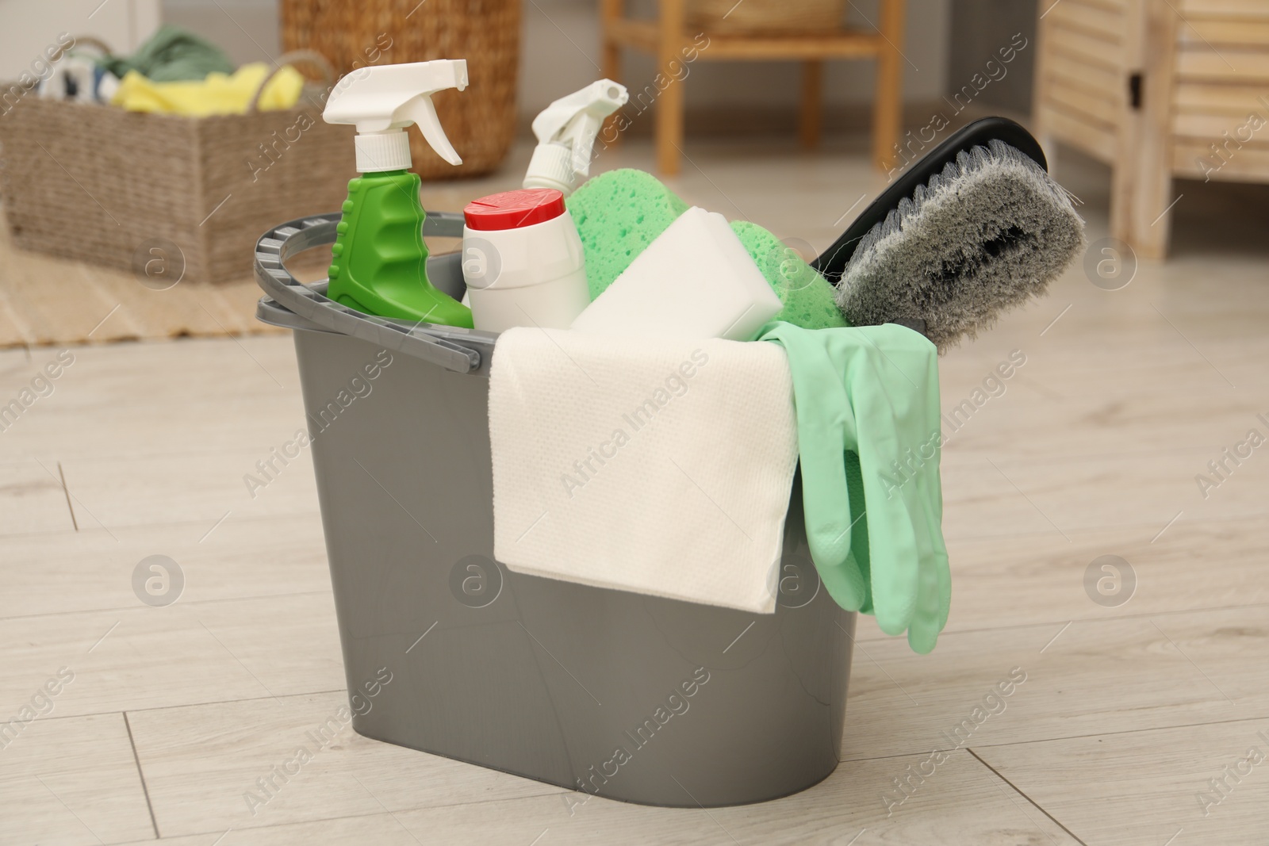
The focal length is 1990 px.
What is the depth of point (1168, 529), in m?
1.598
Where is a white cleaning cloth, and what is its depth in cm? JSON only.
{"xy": [644, 462], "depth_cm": 109.1}
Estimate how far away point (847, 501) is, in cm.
107.2
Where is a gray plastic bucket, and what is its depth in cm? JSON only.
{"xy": [511, 624], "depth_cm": 118.4}
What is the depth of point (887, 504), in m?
1.080
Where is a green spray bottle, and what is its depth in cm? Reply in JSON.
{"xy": [391, 192], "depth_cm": 117.4}
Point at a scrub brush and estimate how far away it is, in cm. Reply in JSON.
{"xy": [957, 237], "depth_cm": 116.0}
